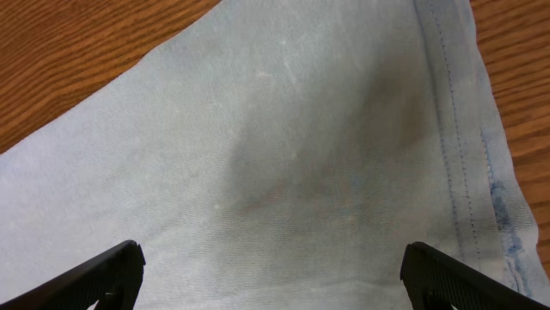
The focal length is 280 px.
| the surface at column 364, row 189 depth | 0.141 m |
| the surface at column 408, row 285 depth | 0.092 m |
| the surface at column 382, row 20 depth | 0.122 m |
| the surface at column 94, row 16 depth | 0.158 m |
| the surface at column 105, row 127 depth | 0.172 m |
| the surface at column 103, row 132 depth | 0.174 m |
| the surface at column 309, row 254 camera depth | 0.157 m |
